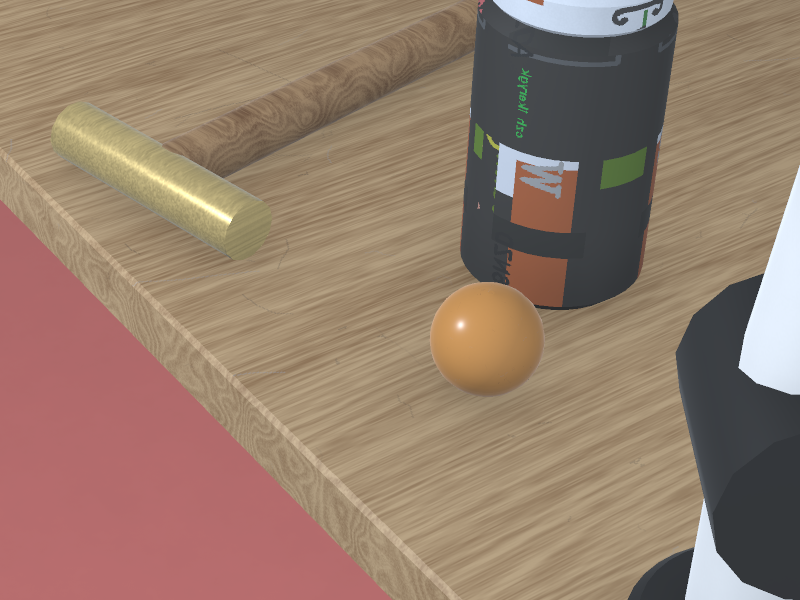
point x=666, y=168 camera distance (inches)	32.5
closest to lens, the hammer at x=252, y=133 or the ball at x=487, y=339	ball
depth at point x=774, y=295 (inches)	18.5
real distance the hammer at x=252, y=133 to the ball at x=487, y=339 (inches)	7.3
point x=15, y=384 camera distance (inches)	82.9
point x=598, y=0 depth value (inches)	25.7
